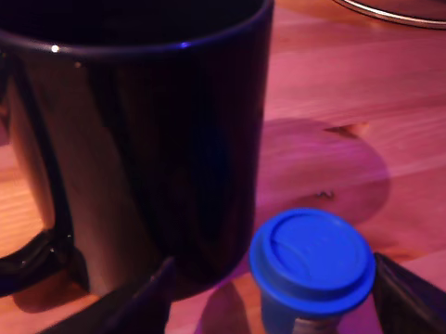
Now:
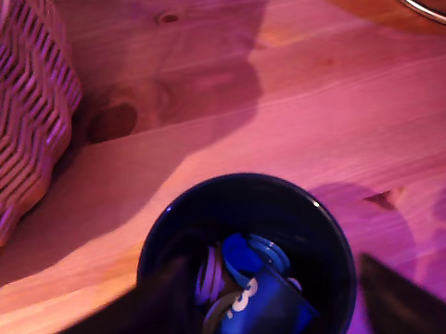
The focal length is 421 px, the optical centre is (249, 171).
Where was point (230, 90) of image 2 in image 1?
hidden
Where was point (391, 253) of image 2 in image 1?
[357, 173]
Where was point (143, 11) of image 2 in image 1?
hidden
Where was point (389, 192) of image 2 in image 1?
[351, 125]
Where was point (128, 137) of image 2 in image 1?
hidden
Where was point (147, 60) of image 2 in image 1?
hidden
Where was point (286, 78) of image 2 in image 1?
hidden
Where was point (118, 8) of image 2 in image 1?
hidden
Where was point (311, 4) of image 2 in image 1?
hidden
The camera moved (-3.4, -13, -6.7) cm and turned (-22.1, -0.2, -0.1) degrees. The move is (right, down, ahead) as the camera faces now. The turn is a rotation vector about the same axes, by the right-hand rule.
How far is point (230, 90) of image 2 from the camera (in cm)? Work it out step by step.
Match in image 1: hidden, so can't triangulate
Depth by eye ≈ 31.3 cm
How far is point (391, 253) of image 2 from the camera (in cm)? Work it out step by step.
Match in image 1: (357, 173)
Lens distortion: small
With the camera's turn undone = (357, 173) rotated by (22.1, 0.2, 0.1) degrees = (367, 3)
Disparity in y = 3 - 253 = -250 px
Pixels from centre = 3 - 171 = -168 px
Depth = (focal length × move down - pixels from centre × move ahead) / disparity = (421 × (-13) - (-168) × (-6.7)) / (-250) = (-5473 - 1125.6) / (-250) = -6598.6 / (-250) = 26.4 cm
